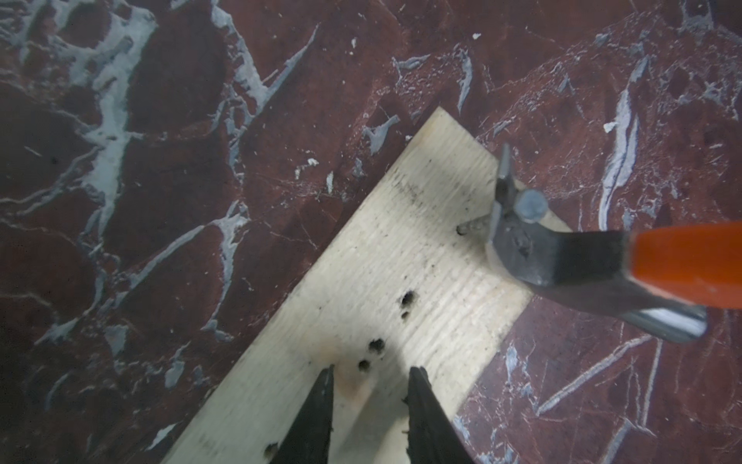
How much more must the gripper move forward for its fingers to be level with the pale wooden board at (398,248)?
[A] 48 mm [B] 29 mm
B
From the hand camera, give the pale wooden board at (398,248)'s vertical offset from the gripper centerline.
[A] up by 34 mm [B] down by 34 mm
A
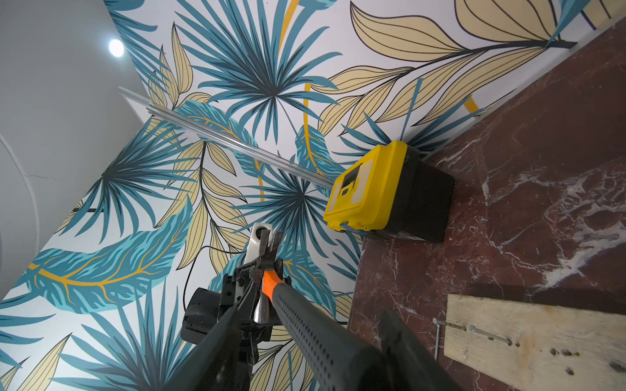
How much more must the gripper move forward for its fingers to be level with the wooden block at (568,354)?
[A] 29 mm [B] 57 mm
B
From the hand camera, give the wooden block at (568,354)'s vertical offset from the gripper centerline.
[A] down by 126 mm [B] up by 126 mm
A
